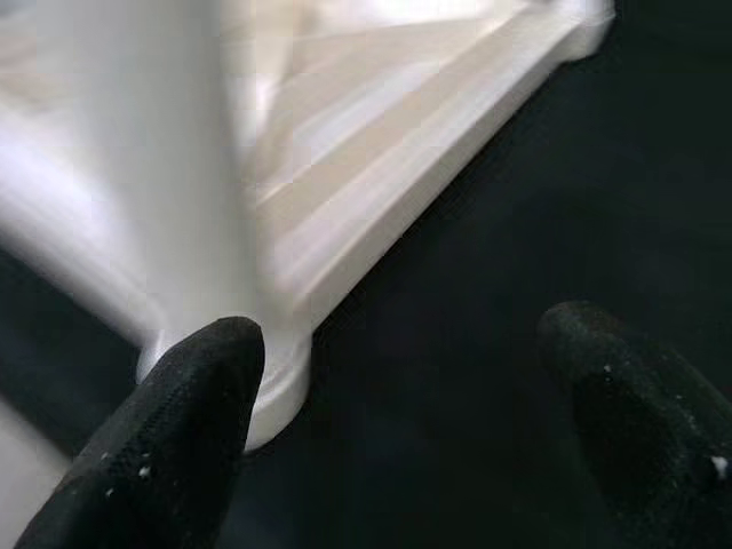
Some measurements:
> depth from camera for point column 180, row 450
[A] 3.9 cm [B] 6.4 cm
B
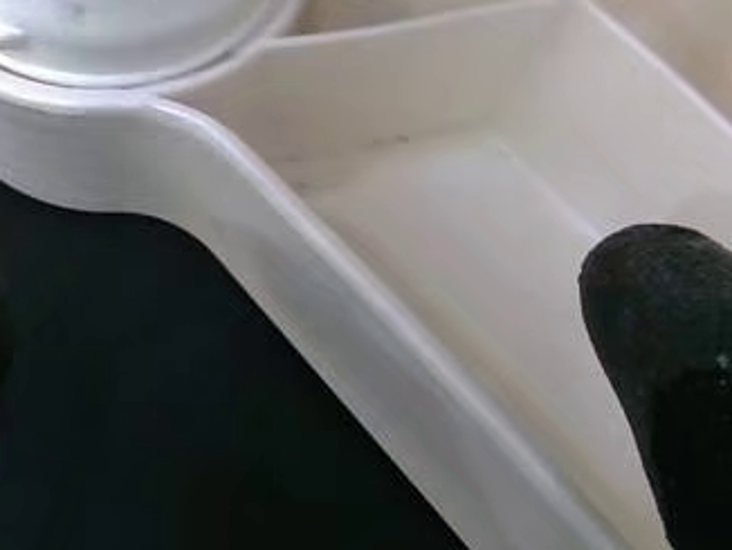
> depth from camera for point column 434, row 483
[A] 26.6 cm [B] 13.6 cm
B
